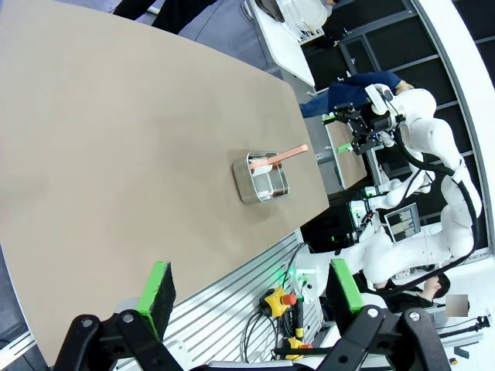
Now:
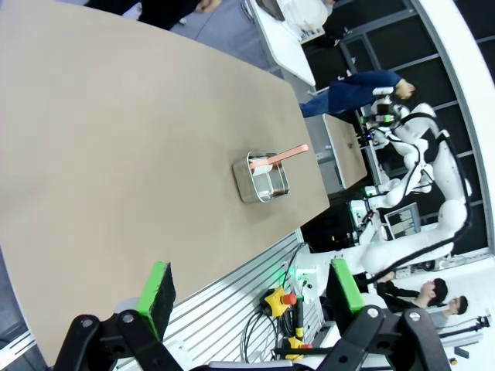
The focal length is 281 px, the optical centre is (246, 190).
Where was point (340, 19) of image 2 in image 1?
[340, 20]
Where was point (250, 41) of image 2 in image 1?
[249, 42]
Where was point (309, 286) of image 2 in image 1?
[309, 286]
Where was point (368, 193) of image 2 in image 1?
[368, 193]
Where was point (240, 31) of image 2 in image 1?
[239, 31]
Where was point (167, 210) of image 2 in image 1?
[167, 210]
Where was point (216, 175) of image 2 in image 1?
[216, 176]
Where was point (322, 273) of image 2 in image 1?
[321, 273]
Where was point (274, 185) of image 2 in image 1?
[273, 185]
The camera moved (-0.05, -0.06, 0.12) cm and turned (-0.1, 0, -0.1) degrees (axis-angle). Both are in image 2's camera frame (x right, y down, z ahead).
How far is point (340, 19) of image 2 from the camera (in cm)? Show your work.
Match in image 1: (340, 20)
Lens distortion: too large to triangulate
Depth ≈ 425.2 cm
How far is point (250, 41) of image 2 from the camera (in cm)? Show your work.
Match in image 1: (249, 42)
Lens distortion: too large to triangulate
Depth ≈ 306.3 cm
